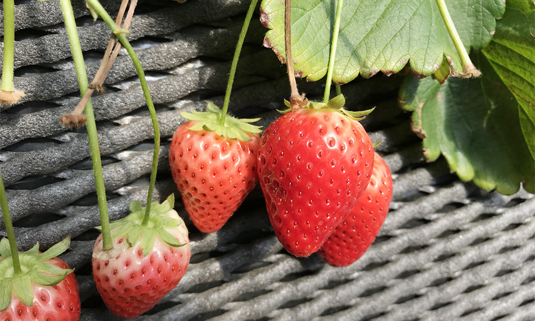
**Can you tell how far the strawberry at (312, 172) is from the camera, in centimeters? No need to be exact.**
15 centimeters.

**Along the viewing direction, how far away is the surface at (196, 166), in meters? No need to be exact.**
0.16 meters.

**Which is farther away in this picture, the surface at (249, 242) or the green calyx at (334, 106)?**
The surface at (249, 242).

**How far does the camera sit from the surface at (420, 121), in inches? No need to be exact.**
8 inches.

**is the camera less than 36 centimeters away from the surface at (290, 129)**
Yes.

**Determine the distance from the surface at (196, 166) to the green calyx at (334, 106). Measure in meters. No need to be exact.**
0.04 meters.

